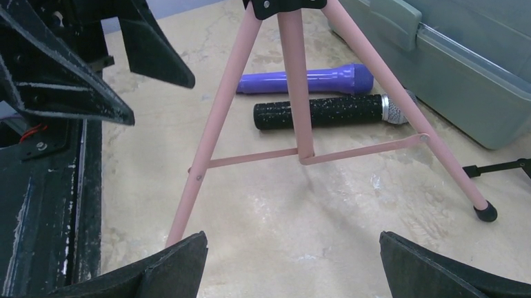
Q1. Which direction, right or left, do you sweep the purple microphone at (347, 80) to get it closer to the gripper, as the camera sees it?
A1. Left

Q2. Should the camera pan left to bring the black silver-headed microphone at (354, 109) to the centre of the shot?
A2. No

